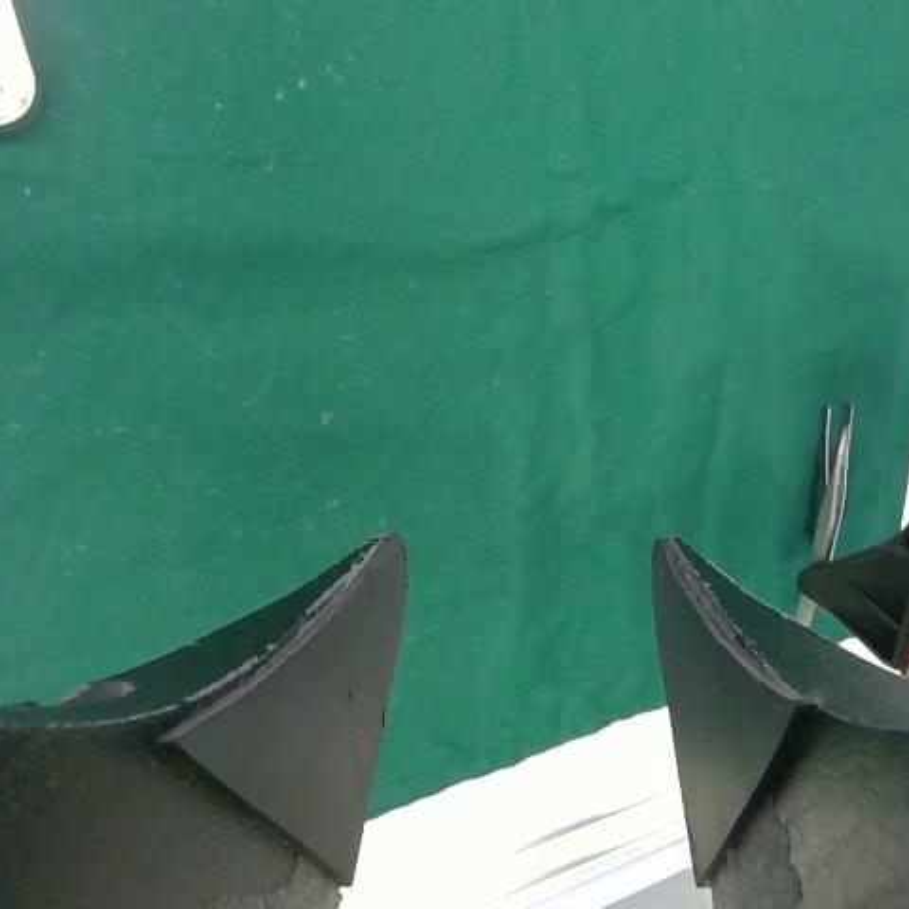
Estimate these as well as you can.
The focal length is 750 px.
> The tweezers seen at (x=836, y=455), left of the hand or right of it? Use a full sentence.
For alignment with the tweezers seen at (x=836, y=455), the direction of travel is right.
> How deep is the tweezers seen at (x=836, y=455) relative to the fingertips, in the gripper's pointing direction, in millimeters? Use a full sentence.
To be level with the tweezers seen at (x=836, y=455), the gripper must still advance 222 mm.
